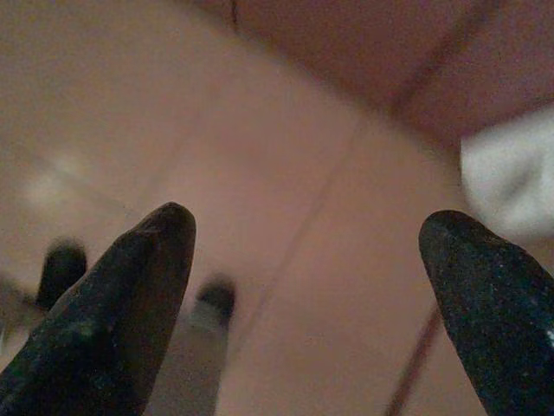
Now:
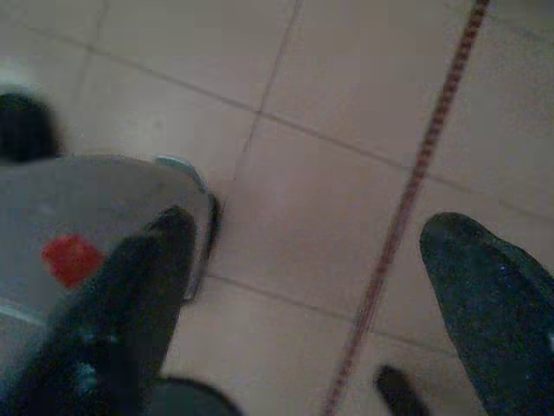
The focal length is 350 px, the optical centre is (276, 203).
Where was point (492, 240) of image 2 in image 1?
on the gripper
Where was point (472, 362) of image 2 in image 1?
on the gripper
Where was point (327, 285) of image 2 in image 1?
out of view
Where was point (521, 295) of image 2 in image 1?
on the gripper
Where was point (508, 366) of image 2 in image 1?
on the gripper
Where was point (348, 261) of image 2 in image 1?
out of view
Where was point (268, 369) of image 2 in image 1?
out of view
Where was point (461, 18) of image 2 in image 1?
hidden
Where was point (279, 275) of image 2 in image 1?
out of view
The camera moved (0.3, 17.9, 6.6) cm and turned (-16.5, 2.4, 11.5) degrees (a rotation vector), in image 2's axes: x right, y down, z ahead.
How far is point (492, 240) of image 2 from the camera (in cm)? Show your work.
Same point in image 1: it moves with the camera, so can't triangulate
Depth ≈ 7.8 cm
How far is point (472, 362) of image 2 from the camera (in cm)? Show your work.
Same point in image 1: it moves with the camera, so can't triangulate
Depth ≈ 7.9 cm
